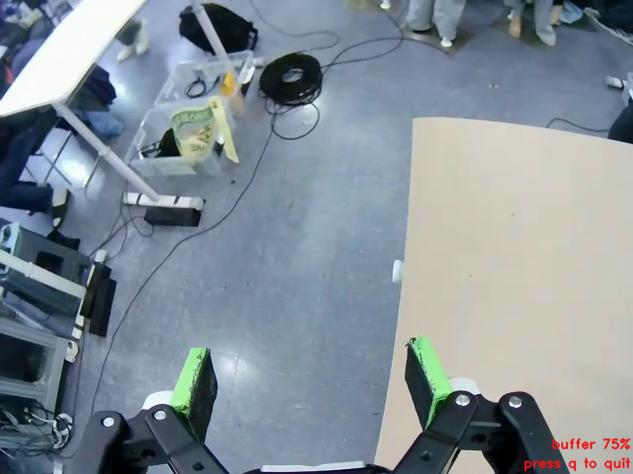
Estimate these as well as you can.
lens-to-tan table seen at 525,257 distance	38 cm
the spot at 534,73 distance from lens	148 cm
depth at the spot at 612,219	37 cm
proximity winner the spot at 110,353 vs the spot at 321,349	the spot at 321,349
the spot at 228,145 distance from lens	167 cm
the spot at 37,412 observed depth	145 cm
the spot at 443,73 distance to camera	159 cm
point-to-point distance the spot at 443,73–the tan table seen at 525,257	158 cm
